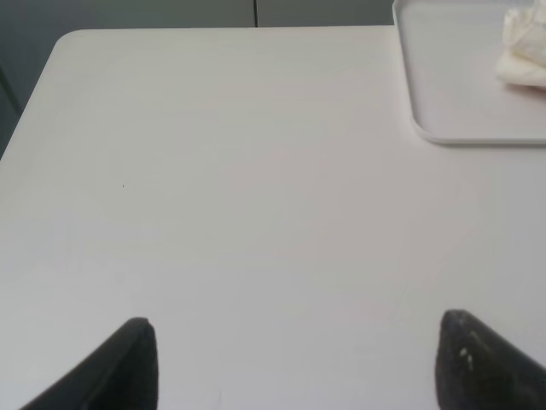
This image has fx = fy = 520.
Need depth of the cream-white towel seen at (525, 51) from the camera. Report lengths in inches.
21.9 inches
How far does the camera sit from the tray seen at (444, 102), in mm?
551 millimeters
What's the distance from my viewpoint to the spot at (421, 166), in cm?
49.4 centimeters
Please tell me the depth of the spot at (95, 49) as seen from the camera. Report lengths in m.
0.596 meters
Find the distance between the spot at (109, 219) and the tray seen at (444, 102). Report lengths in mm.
358 millimeters
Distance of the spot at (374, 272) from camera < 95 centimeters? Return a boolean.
True
